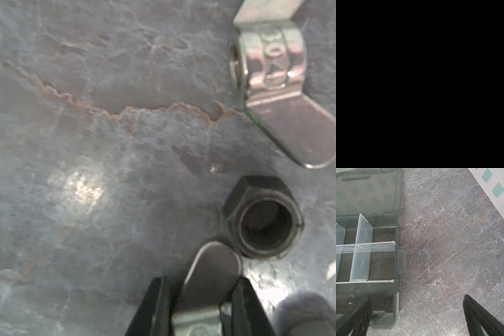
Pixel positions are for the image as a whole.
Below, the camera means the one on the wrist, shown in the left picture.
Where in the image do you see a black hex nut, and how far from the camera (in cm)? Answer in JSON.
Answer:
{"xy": [265, 222], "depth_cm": 9.0}

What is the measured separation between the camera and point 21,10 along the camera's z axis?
0.269 feet

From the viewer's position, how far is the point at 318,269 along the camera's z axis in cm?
9.8

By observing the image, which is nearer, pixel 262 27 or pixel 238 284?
pixel 262 27

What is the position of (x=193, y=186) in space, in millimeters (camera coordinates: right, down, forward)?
(9, 5, 93)

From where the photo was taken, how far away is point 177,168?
0.300 feet

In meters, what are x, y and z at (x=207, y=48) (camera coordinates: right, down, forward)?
(0.012, -0.033, 0.081)

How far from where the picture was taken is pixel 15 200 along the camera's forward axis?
98 millimetres

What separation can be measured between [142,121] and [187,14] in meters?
0.032

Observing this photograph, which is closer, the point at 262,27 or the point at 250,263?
the point at 262,27

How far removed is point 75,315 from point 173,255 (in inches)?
1.54

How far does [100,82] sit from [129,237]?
0.047 m

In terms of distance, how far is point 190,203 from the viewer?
0.309 ft

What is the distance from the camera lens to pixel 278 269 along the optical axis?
99 millimetres

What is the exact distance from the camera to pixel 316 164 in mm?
73

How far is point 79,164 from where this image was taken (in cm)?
9.3

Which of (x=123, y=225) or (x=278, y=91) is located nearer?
(x=278, y=91)

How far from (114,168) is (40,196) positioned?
2.5 cm
